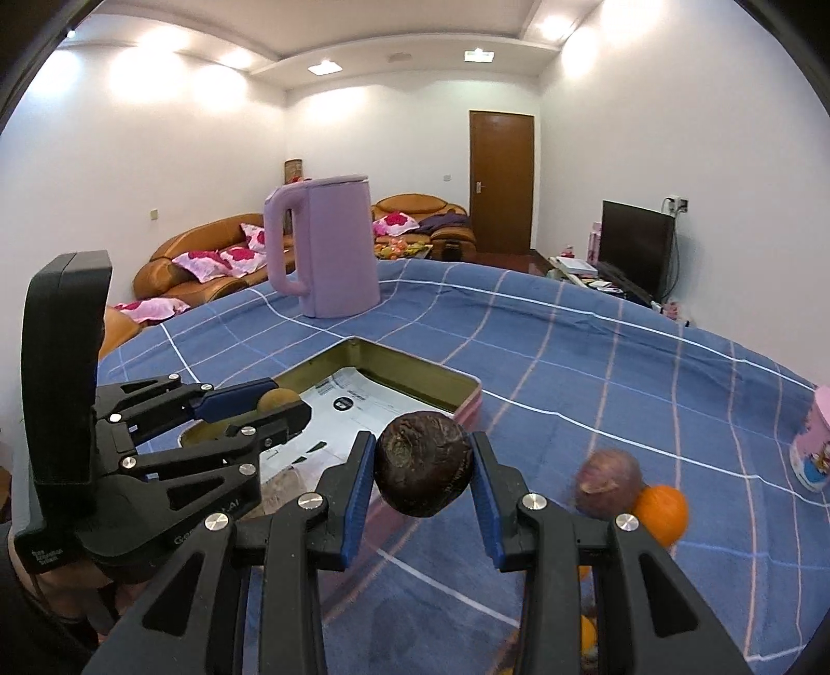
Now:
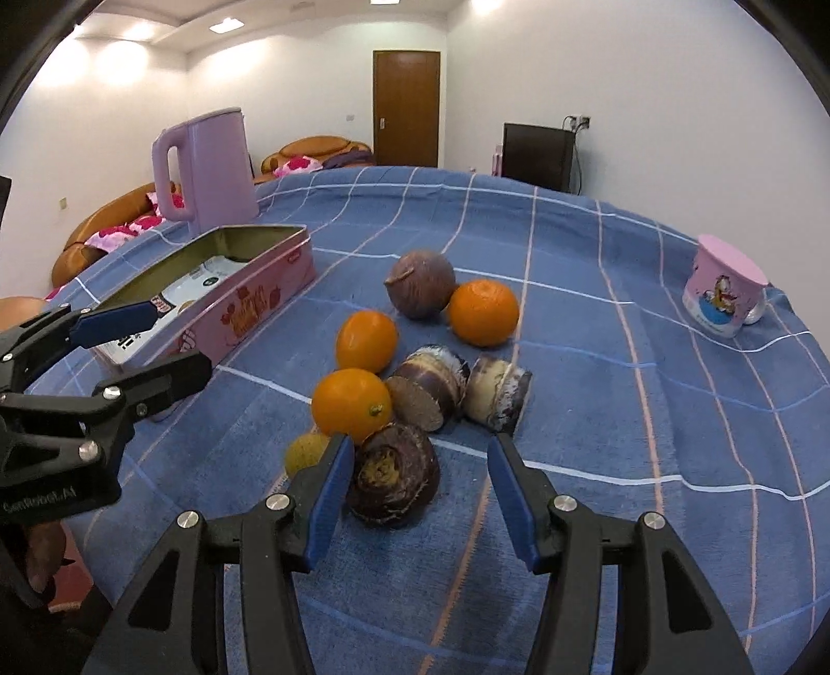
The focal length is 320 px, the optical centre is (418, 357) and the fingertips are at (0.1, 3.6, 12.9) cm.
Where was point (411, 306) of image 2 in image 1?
[600, 513]
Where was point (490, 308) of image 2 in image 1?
[671, 525]
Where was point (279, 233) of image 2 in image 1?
[439, 373]
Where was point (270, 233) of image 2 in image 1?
[430, 370]
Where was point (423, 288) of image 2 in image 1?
[618, 500]
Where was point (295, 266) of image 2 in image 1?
[467, 429]
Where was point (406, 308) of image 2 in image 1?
[594, 513]
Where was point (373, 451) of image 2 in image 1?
out of view
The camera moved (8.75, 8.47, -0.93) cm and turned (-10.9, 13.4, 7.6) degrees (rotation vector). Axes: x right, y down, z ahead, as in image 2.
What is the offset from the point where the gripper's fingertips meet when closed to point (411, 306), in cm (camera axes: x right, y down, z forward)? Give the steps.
Same point in image 1: (600, 513)
Lens distortion: too large to triangulate
Depth by eye ≈ 20.6 cm
Right of the camera = (x − centre x) × depth / focal length = (411 − 418) × 20.6 / 320 = -0.5 cm
Down from the camera = (y − centre y) × depth / focal length = (306 − 357) × 20.6 / 320 = -3.3 cm
Offset = (right, down, depth) − fingertips = (-0.5, -3.3, 20.6) − (0.1, 3.6, 12.9) = (-0.6, -6.9, 7.7) cm
Between the fingers? no
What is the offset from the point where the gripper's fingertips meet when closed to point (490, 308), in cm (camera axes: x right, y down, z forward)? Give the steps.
Same point in image 1: (671, 525)
Lens distortion: too large to triangulate
Depth by eye ≈ 18.7 cm
Right of the camera = (x − centre x) × depth / focal length = (490 − 418) × 18.7 / 320 = 4.2 cm
Down from the camera = (y − centre y) × depth / focal length = (308 − 357) × 18.7 / 320 = -2.9 cm
Offset = (right, down, depth) − fingertips = (4.2, -2.9, 18.7) − (0.1, 3.6, 12.9) = (4.1, -6.5, 5.8) cm
Between the fingers? no
